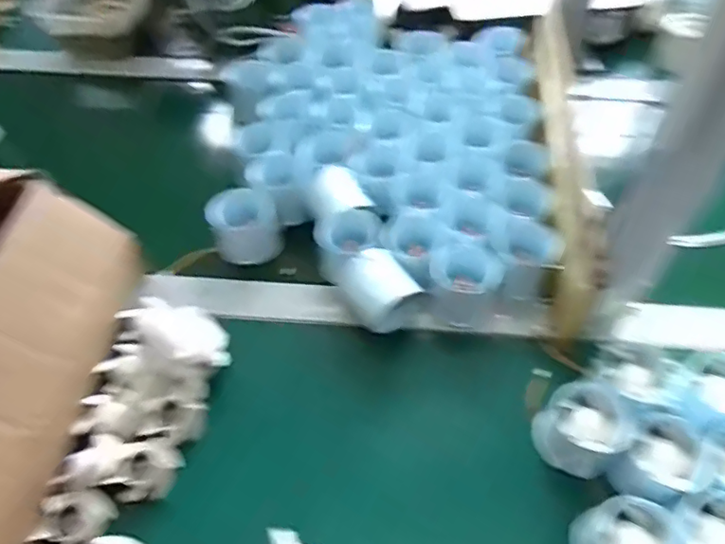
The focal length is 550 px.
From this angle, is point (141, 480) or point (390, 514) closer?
point (141, 480)

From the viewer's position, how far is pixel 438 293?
475mm

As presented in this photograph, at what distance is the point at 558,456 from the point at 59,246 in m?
0.413

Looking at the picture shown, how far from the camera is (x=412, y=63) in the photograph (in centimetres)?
65.0

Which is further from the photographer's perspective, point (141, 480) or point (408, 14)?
point (408, 14)

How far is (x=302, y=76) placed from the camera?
25.59 inches

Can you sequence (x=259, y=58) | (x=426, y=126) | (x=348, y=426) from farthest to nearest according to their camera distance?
(x=259, y=58) → (x=426, y=126) → (x=348, y=426)

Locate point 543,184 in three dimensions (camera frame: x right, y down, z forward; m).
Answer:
(0.175, -0.084, 0.524)

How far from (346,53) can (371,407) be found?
16.67 inches

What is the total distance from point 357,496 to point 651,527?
26.0 centimetres

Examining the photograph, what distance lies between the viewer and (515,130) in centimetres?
58.0

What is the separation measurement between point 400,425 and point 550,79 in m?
0.387

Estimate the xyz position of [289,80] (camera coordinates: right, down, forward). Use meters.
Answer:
(-0.083, -0.221, 0.643)

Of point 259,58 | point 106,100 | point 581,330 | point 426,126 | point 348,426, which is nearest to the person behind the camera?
point 581,330

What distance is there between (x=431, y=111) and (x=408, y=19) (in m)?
0.180

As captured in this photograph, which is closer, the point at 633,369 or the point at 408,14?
the point at 633,369

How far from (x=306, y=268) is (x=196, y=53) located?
417 mm

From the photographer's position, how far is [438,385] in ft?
1.785

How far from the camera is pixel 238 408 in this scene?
1.506 feet

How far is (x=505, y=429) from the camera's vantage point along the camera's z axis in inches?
21.92

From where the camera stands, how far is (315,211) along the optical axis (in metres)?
0.534

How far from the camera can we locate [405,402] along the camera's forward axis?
538 mm

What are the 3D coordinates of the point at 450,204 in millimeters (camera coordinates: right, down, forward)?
(85, -65, 527)
